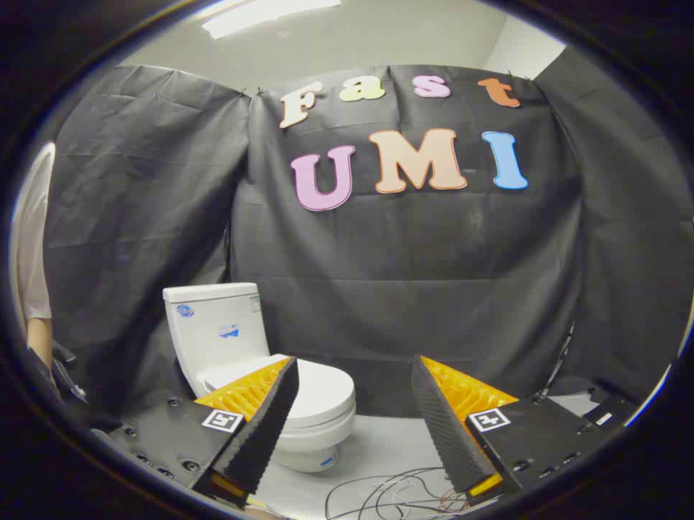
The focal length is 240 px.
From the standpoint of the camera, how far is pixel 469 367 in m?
0.718

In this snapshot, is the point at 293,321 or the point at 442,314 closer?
the point at 442,314

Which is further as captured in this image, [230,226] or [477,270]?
[230,226]

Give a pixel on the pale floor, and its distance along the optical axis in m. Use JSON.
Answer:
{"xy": [386, 440], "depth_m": 0.644}

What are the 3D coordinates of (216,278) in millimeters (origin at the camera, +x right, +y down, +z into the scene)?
(-588, 88, 948)

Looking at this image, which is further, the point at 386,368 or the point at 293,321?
the point at 293,321

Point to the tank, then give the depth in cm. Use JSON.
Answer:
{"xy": [216, 324], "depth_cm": 64.9}

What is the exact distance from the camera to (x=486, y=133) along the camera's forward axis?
2.165 feet

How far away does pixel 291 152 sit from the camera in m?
0.968

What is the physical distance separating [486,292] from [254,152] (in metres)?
1.241

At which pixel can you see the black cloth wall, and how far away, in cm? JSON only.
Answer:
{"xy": [400, 289], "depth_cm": 81.6}

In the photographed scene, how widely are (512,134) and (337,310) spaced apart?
1.073 metres

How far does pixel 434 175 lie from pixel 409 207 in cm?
16.2

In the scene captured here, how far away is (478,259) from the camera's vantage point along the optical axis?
0.724m

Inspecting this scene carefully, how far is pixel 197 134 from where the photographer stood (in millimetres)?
788

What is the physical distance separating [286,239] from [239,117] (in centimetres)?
86.6

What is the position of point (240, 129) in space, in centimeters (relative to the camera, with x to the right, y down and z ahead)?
(-57.5, -79.4, 97.5)

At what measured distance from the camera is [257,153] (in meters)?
1.005

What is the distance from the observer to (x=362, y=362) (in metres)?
0.857

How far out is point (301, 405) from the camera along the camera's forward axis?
16.49 inches
